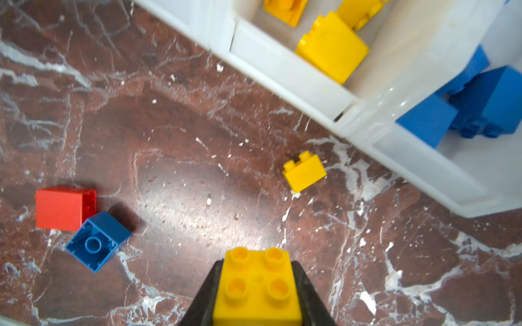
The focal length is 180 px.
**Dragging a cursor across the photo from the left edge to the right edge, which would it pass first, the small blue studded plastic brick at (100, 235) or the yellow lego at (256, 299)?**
the small blue studded plastic brick

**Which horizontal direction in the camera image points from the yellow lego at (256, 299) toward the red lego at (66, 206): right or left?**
left

